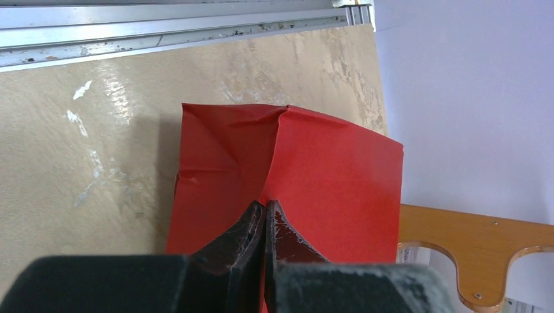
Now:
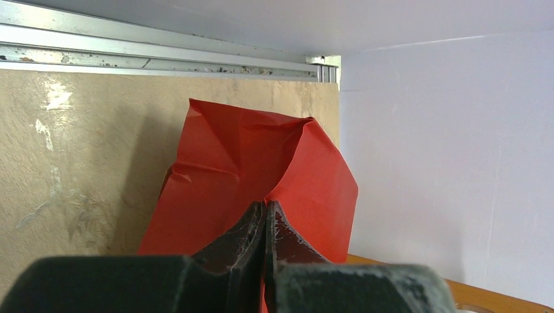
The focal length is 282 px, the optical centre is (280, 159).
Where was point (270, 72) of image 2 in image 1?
[292, 25]
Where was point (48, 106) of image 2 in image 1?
[73, 96]
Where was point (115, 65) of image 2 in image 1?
[130, 48]
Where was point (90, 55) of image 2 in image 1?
[105, 43]
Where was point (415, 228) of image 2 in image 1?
[481, 170]
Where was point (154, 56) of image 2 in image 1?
[165, 31]
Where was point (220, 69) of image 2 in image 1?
[236, 32]
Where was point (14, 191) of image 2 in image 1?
[64, 175]
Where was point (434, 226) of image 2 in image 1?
[505, 164]
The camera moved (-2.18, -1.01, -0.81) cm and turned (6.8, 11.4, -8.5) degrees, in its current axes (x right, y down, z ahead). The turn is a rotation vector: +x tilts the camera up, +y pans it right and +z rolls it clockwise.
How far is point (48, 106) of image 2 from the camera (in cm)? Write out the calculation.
Match in image 1: (73, 96)
Lens distortion: small
Without the rotation = (73, 96) rotated by (-6.8, -11.4, 8.5) degrees = (-9, 83)
Disparity in x = -9 − 48 = -57 px
Pixels from centre = -9 − 280 = -289 px
Depth = (focal length × move right − pixels from centre × move ahead) ÷ disparity = (282 × (-2.18) − (-289) × (-0.81)) ÷ (-57) = (-614.76 − 234.09) ÷ (-57) = -848.85 ÷ (-57) = 14.9 cm
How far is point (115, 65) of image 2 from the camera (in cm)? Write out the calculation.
Match in image 1: (130, 48)
Lens distortion: small
Without the rotation = (130, 48) rotated by (-6.8, -11.4, 8.5) degrees = (76, 47)
Disparity in x = 76 − 115 = -39 px
Pixels from centre = 76 − 280 = -204 px
Depth = (focal length × move right − pixels from centre × move ahead) ÷ disparity = (282 × (-2.18) − (-204) × (-0.81)) ÷ (-39) = (-614.76 − 165.24) ÷ (-39) = -780 ÷ (-39) = 20.0 cm
